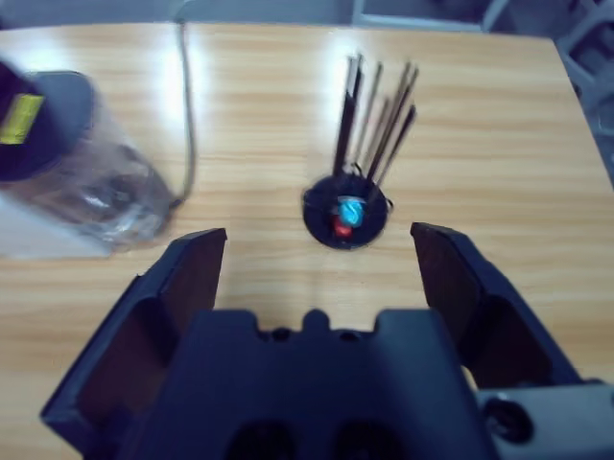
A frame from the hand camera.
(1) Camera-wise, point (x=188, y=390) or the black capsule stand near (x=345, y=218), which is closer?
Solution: point (x=188, y=390)
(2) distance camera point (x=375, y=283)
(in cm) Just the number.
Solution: 34.5
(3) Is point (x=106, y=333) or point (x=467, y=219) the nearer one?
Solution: point (x=106, y=333)
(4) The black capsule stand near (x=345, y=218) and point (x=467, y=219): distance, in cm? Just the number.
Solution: 18.7
